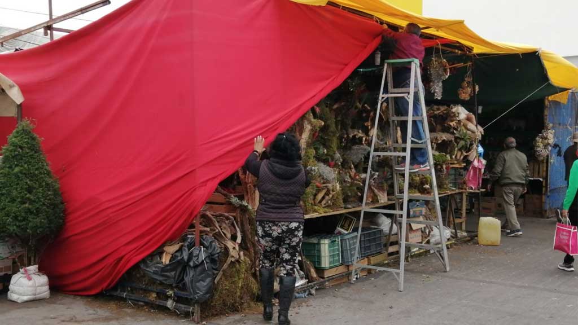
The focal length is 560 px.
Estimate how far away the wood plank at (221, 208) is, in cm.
652.0
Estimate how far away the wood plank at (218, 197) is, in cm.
654.3
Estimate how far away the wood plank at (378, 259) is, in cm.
828.9
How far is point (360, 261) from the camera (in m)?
7.949
